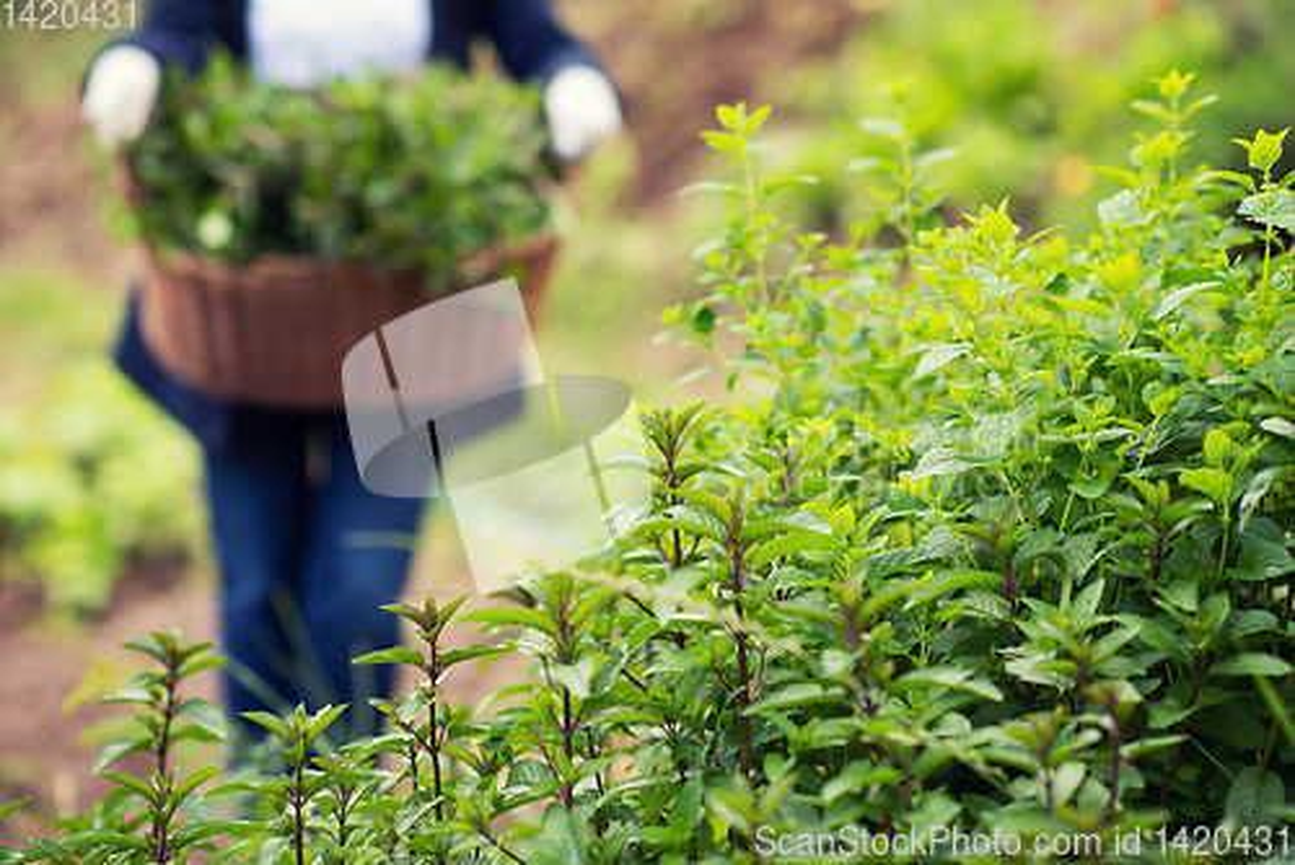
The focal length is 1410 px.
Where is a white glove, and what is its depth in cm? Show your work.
Position in the image: (120, 94)
Edges: (104, 148), (135, 47)
Size in pixels = √((135 − 104)² + (148 − 47)²) = 106 px
Physical size ≈ 11.2 cm
Distance from the camera = focal length × physical size / size in pixels = 1410 × 11.2 / 106 = 149.0 cm
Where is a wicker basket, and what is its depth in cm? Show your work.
Position in the image: (291, 317)
Edges: (146, 337), (550, 270)
Size in pixels = √((550 − 146)² + (337 − 270)²) = 410 px
Physical size ≈ 42.1 cm
Distance from the camera = focal length × physical size / size in pixels = 1410 × 42.1 / 410 = 144.8 cm
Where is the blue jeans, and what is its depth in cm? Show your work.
Position in the image: (304, 565)
Edges: (286, 413), (350, 734)
Size in pixels = √((350 − 286)² + (734 − 413)²) = 327 px
Physical size ≈ 39.8 cm
Distance from the camera = focal length × physical size / size in pixels = 1410 × 39.8 / 327 = 171.6 cm
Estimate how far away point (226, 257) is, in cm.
145.1
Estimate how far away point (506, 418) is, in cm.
99.7
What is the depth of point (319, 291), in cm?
141.8
